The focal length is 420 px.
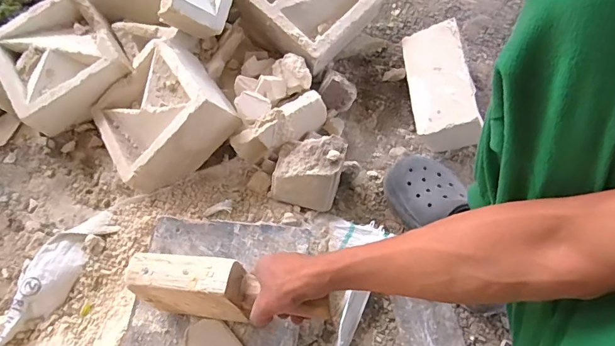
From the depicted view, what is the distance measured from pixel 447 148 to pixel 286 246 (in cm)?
35.8

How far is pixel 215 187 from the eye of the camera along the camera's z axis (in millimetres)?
742

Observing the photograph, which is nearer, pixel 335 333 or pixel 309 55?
pixel 335 333

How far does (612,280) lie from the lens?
0.295m

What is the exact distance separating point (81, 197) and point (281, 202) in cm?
35.0

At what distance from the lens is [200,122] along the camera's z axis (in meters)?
0.678

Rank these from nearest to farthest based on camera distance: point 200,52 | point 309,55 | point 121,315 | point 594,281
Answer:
1. point 594,281
2. point 121,315
3. point 309,55
4. point 200,52

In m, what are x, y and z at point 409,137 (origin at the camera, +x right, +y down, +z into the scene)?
(0.189, -0.066, 0.785)

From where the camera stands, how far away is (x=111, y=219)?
0.706 m

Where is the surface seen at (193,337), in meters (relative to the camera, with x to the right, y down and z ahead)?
(-0.151, 0.218, 0.558)

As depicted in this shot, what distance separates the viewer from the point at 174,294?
0.514 m

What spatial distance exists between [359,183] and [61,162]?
545 mm

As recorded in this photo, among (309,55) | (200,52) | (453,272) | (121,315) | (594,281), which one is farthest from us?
(200,52)

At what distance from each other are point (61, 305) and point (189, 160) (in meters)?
0.303

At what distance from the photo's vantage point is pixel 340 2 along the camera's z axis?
0.769 meters

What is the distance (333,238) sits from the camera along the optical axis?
0.695m

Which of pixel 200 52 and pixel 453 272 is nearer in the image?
pixel 453 272

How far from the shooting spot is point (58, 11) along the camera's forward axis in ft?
2.540

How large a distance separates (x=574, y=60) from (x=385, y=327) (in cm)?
47.7

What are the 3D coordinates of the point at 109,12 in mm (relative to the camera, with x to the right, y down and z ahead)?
(-396, -319, 840)

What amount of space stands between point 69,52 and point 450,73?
665 mm

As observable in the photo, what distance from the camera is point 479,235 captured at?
1.160 feet

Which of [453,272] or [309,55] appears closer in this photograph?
[453,272]
